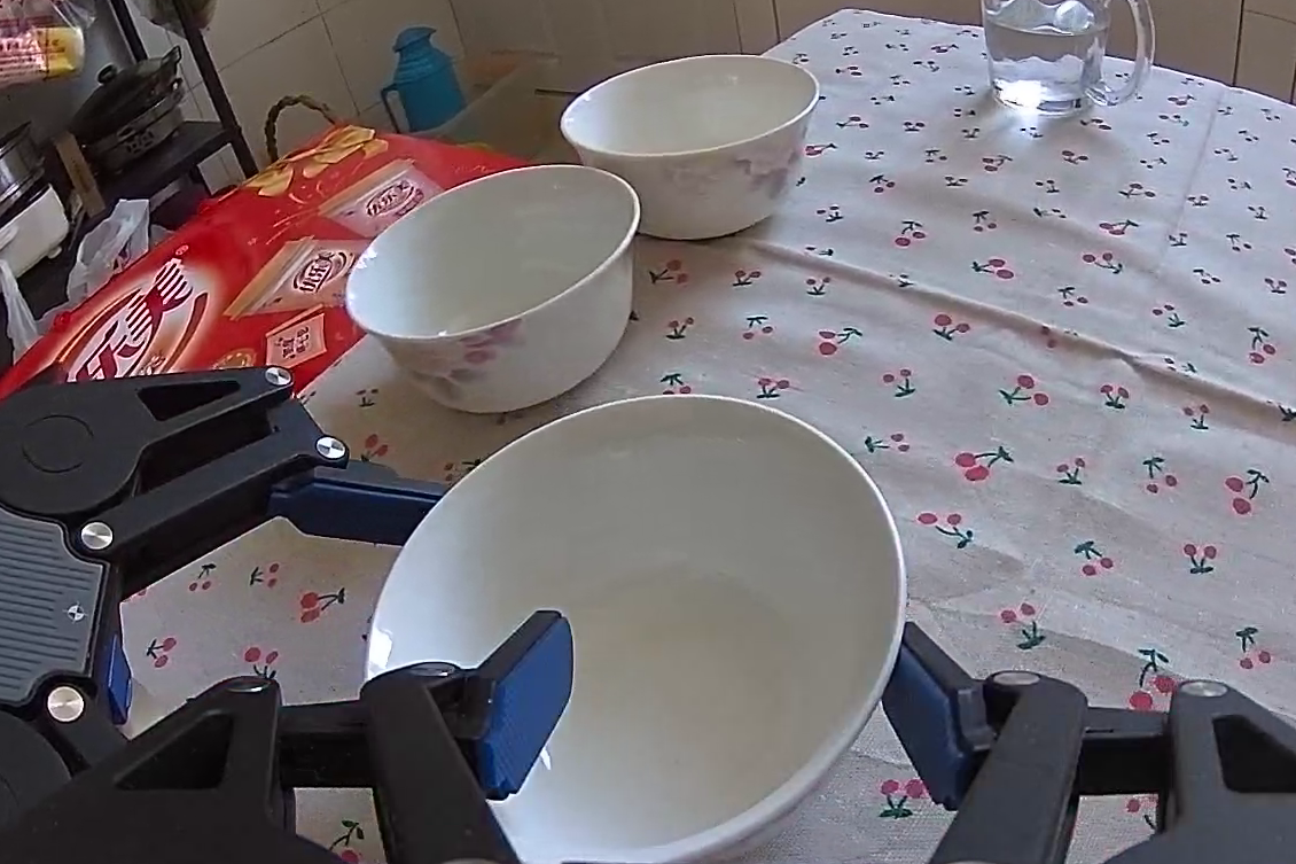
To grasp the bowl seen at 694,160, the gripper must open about 9.1 centimetres.
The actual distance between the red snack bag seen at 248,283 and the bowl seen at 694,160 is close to 33.1 centimetres.
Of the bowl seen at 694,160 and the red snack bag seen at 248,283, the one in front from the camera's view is the bowl.
